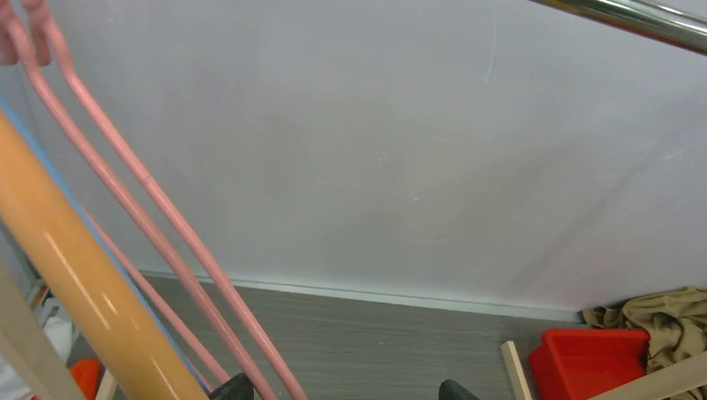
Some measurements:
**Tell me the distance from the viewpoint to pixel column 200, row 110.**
38.5 centimeters

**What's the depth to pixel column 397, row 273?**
59.4 centimeters

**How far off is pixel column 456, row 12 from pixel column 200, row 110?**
25.1 centimeters

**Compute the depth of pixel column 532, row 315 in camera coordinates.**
66.0 centimeters

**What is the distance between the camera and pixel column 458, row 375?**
58.1 centimeters

